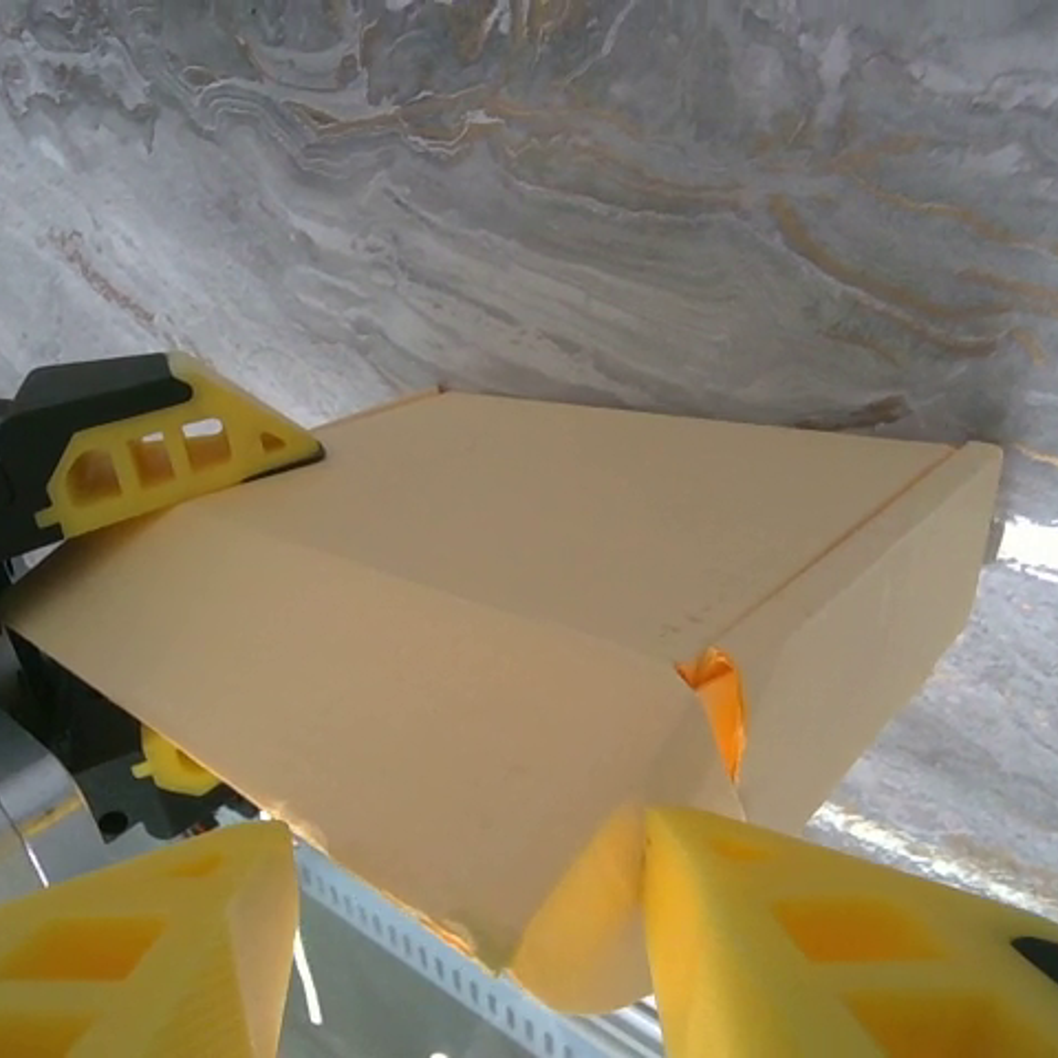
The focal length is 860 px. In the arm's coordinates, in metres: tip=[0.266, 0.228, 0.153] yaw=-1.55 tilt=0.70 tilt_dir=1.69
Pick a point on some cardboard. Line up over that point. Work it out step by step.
Cardboard: pixel (419, 638)
Going straight down, the gripper lands at: (464, 855)
Offset right in the image ≈ -0.027 m
Offset up in the image ≈ 0.005 m
Image right, in the arm's axes = (cos(yaw), sin(yaw)) = (cos(-1.55), sin(-1.55)) = (0.021, -1.000)
Image up, in the arm's axes = (-sin(yaw), cos(yaw)) = (1.000, 0.021)
Move = offset right × image right + offset up × image up = -0.027 × (0.021, -1.000) + 0.005 × (1.000, 0.021) = (0.004, 0.027) m
New position = tip + move = (0.266, 0.228) + (0.004, 0.027) = (0.270, 0.255) m
Distance to move = √(0.004² + 0.027²) = 0.027 m
Lined up before the move (within 0.02 m)? 0.027 ≥ 0.02, so no
